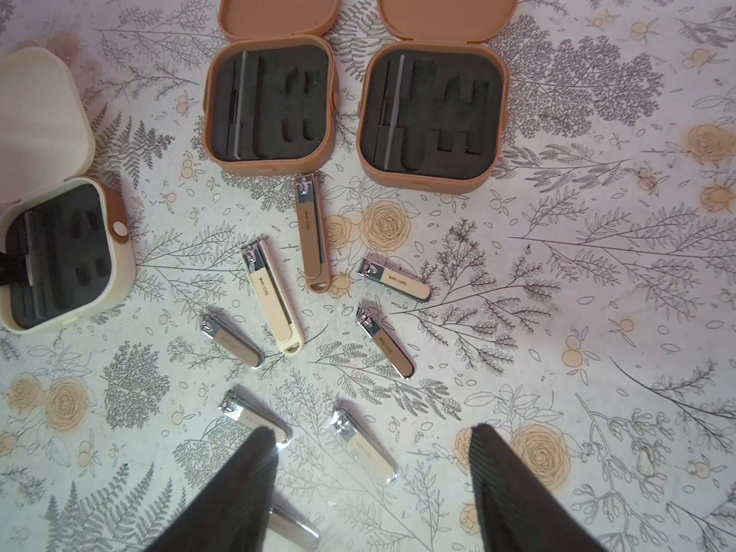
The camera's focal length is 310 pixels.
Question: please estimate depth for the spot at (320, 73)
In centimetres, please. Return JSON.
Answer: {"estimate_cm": 26}

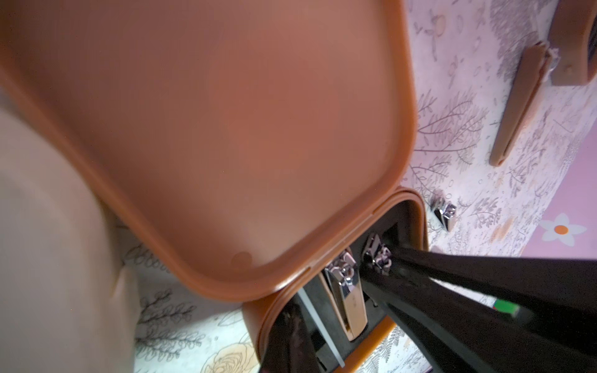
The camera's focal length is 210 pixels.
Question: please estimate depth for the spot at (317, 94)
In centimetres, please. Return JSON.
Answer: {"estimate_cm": 7}

